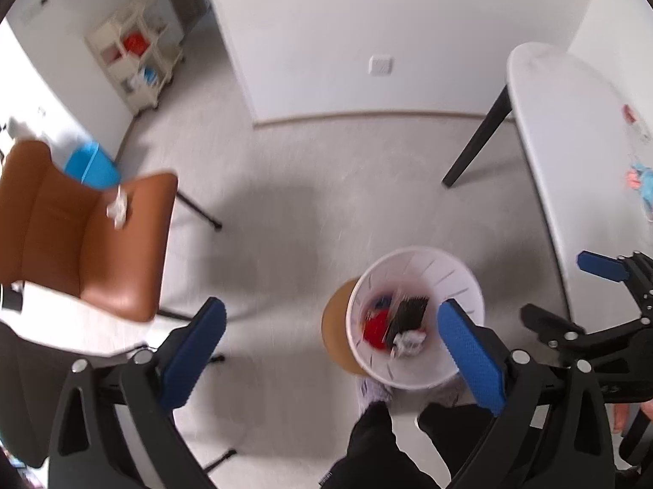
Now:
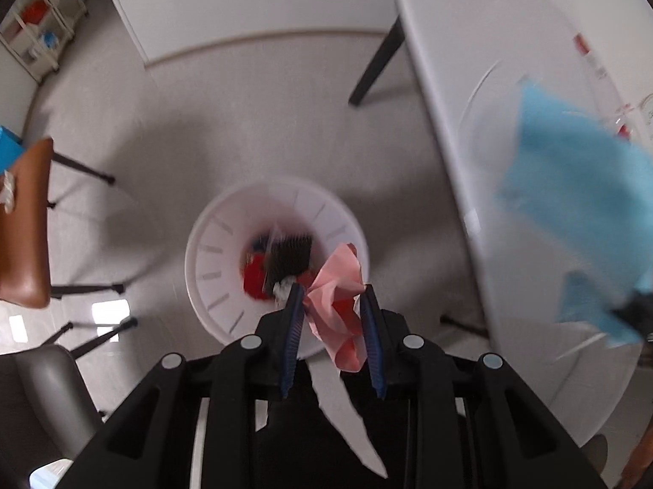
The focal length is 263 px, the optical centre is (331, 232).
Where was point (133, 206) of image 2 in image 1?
[240, 253]
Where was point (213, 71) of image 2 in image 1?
[321, 141]
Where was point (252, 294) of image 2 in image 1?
[371, 343]
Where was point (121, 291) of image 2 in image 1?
hidden
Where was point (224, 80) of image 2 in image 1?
[332, 152]
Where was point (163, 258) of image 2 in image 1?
[266, 306]
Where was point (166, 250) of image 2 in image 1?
[270, 298]
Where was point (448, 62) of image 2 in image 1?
[551, 176]
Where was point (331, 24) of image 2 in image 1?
[423, 106]
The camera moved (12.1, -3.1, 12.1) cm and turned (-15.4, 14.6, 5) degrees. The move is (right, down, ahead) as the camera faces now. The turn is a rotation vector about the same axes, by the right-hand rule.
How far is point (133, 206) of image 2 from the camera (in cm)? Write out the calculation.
Match in image 1: (240, 253)
Lens distortion: too large to triangulate
Estimated depth ≈ 78.6 cm
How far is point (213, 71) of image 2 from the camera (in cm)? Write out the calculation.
Match in image 1: (321, 141)
Lens distortion: too large to triangulate
Estimated depth ≈ 89.1 cm
